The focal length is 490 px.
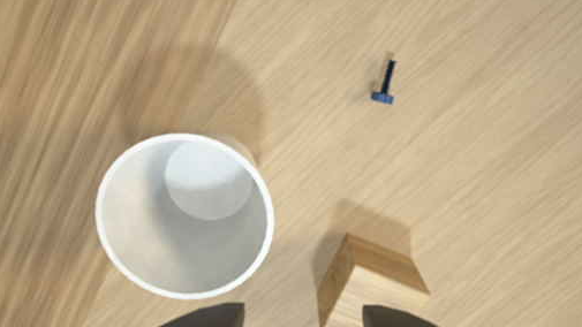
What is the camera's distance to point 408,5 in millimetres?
304

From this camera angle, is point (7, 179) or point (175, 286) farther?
point (7, 179)

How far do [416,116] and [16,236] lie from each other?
28.4cm

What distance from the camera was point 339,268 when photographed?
0.322m

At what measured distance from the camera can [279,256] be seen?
34.9 centimetres

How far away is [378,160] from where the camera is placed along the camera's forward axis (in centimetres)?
33.0

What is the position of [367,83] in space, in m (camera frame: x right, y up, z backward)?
(0.050, 0.052, -0.317)

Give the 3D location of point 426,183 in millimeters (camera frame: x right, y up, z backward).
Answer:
(94, -14, -334)

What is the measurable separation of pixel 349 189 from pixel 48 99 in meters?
0.204

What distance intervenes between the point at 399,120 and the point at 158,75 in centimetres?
15.8

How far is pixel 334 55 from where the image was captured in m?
0.313

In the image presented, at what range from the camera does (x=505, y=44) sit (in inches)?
12.20

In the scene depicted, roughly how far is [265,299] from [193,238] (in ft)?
0.264

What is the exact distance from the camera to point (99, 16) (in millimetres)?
306

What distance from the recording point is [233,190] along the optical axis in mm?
330
